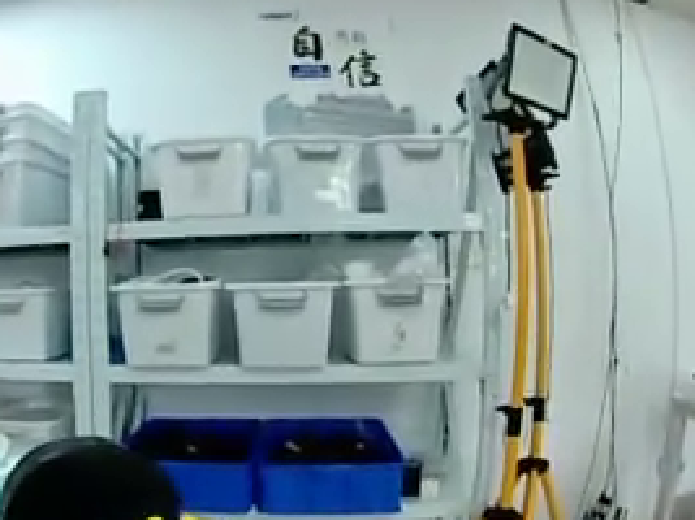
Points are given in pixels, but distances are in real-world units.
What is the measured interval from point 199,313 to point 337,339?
1.397 ft

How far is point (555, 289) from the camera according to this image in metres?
2.191

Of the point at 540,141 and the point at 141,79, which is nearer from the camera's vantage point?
the point at 540,141

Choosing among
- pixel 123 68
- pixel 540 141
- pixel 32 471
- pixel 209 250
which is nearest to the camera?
pixel 32 471

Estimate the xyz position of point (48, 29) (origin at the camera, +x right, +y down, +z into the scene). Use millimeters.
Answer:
(-1234, -1076, 2029)

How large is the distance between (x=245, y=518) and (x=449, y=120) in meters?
1.666

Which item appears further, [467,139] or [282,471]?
[467,139]

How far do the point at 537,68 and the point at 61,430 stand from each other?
69.45 inches

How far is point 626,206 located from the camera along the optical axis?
2.299 metres

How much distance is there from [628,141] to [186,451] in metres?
2.353

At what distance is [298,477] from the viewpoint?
1.411 m

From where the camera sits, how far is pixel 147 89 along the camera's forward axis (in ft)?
6.736

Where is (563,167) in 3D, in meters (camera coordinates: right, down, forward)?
(0.963, -0.408, 2.254)

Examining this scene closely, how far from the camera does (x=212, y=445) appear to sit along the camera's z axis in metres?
1.849

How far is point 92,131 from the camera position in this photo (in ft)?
4.853

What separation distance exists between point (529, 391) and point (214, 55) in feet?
5.933

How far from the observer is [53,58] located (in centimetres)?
201.9

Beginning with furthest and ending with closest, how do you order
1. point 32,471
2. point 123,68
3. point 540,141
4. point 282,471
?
point 123,68, point 540,141, point 282,471, point 32,471

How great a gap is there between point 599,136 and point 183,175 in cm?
186.2

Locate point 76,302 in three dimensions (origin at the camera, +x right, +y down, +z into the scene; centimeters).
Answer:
(-77.2, 11.6, 143.7)

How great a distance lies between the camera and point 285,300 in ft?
4.668

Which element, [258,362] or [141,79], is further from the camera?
[141,79]

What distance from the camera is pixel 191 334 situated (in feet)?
4.663
